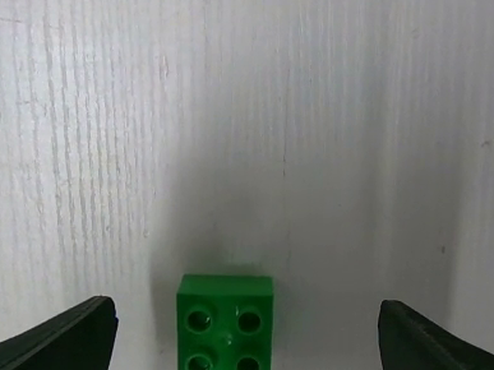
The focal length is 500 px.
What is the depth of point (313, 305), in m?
0.182
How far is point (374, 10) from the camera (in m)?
0.156
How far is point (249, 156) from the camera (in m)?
0.167
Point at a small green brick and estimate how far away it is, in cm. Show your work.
Location: (225, 314)
Opposite edges: (178, 326), (273, 328)
Apparent span = sqrt((273 - 178)^2 + (328 - 326)^2) = 95 px
Physical span: about 3.1 cm
Depth = focal length * physical span / apparent span = 500 * 3.1 / 95 = 16.3 cm
